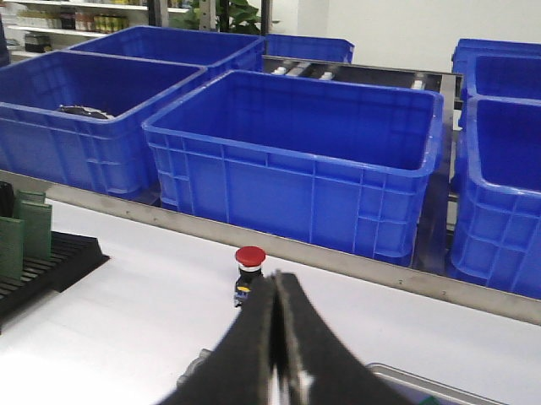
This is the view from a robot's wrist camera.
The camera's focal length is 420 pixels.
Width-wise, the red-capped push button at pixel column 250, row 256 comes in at 4 centimetres.
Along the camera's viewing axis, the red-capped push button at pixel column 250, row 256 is 51 centimetres out.
